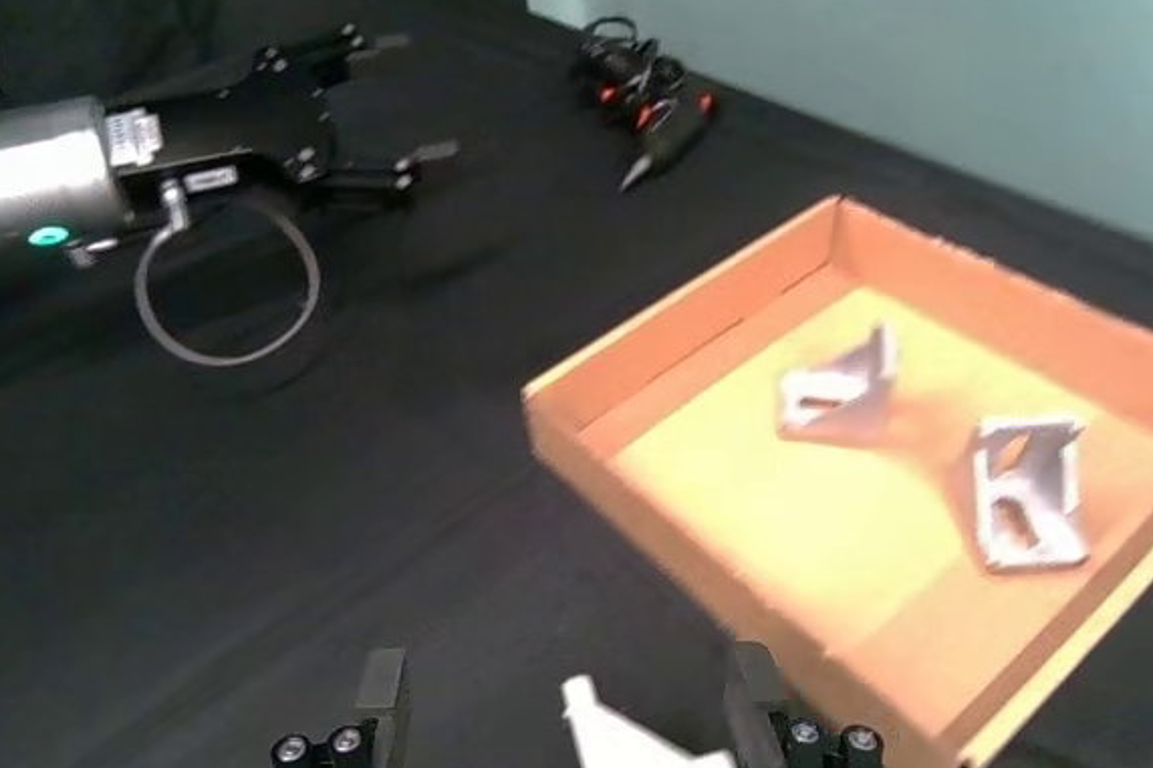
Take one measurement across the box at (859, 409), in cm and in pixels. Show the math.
Physical size ≈ 20.3 cm
Edge pixels: (710, 272), (1103, 633)
Size in the image = √((1103 − 710)² + (633 − 272)²) = 534 px
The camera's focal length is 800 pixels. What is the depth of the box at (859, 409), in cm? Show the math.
Distance = focal length × physical size / size in the image = 800 × 20.3 / 534 = 30.4 cm
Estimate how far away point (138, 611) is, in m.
0.322
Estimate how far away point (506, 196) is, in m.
0.506
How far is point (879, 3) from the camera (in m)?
0.742
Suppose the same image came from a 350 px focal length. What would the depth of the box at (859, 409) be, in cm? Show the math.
Distance = focal length × physical size / size in the image = 350 × 20.3 / 534 = 13.3 cm
